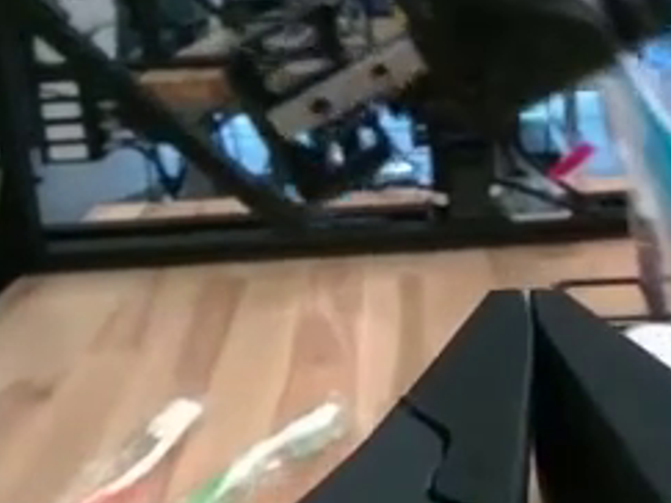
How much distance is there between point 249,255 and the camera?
2.417 feet

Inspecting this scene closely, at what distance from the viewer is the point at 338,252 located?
2.395 feet

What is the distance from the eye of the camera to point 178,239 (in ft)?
2.468

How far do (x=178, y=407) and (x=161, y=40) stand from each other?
172.2cm

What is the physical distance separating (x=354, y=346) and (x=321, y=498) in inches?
20.20

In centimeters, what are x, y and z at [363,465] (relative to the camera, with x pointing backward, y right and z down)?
(-6.6, 0.2, 1.5)

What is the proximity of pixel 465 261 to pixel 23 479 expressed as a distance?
35.3 centimetres

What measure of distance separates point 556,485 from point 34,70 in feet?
2.315

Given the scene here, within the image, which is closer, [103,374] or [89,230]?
[103,374]

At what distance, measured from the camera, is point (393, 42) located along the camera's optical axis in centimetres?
26.1

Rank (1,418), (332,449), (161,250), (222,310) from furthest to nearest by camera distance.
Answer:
(161,250), (222,310), (1,418), (332,449)

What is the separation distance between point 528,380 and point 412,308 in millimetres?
544

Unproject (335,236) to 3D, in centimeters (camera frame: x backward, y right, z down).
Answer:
(-72.8, 0.2, -1.3)

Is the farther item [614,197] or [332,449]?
[614,197]

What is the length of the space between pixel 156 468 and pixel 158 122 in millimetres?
314

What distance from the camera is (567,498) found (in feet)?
0.281

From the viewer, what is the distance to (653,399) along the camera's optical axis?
74mm

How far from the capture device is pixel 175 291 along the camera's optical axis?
0.688 m

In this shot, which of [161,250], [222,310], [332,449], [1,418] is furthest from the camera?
[161,250]

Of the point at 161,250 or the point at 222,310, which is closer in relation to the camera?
the point at 222,310

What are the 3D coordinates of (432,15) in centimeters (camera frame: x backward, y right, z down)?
(-24.3, 2.7, -6.5)

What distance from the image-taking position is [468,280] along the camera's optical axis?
2.166 feet

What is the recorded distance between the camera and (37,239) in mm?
745
